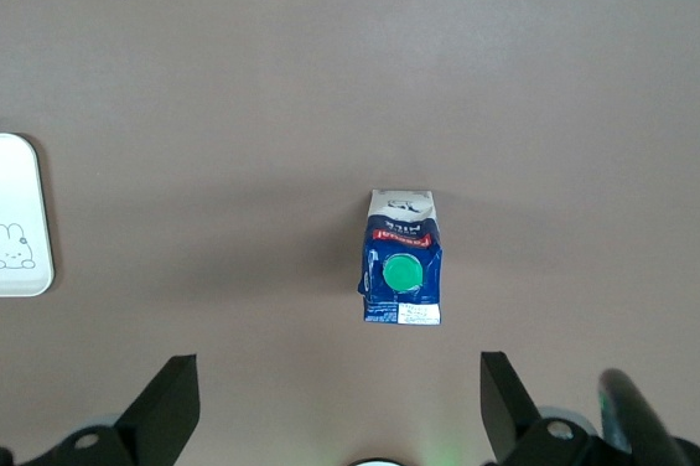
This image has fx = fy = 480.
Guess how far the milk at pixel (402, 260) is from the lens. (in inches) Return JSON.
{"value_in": 17.0}
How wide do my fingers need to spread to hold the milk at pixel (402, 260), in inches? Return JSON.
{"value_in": 2.9}
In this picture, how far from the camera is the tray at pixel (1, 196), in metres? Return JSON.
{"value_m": 0.621}
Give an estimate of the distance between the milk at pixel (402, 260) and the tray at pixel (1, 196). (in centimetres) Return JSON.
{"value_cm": 54.7}
